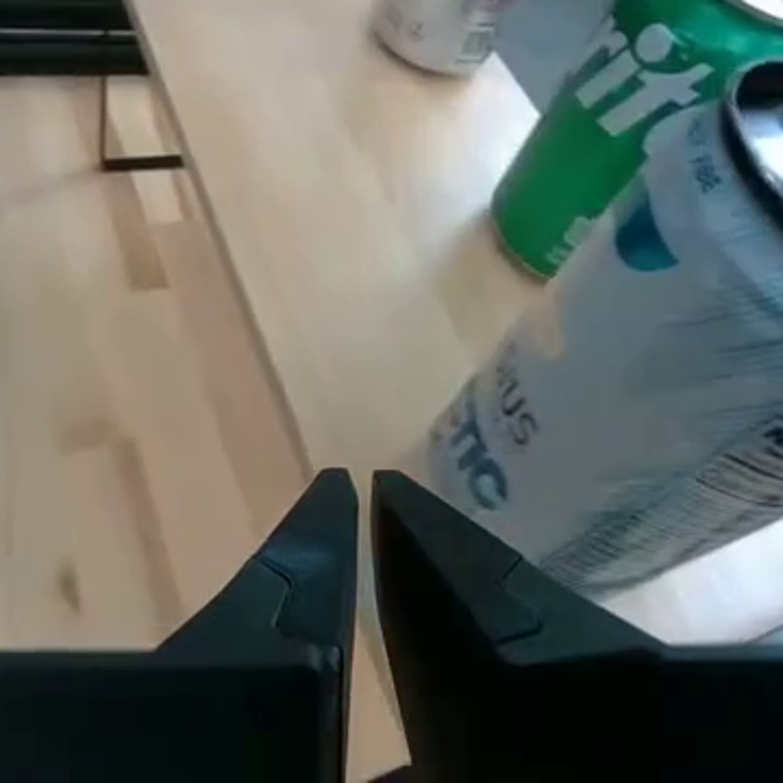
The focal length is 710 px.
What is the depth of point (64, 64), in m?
0.500
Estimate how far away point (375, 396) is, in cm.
24.5
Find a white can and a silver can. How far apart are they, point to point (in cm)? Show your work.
White can: pixel (436, 31), depth: about 33.7 cm
Silver can: pixel (755, 346), depth: about 9.8 cm
Gap across the image: about 16.3 cm
Depth gap = 33.7 - 9.8 = 23.9 cm
Total distance = sqrt(gap across the image^2 + depth gap^2) = sqrt(16.3^2 + 23.9^2) = 28.9 cm
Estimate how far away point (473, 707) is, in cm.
6.1
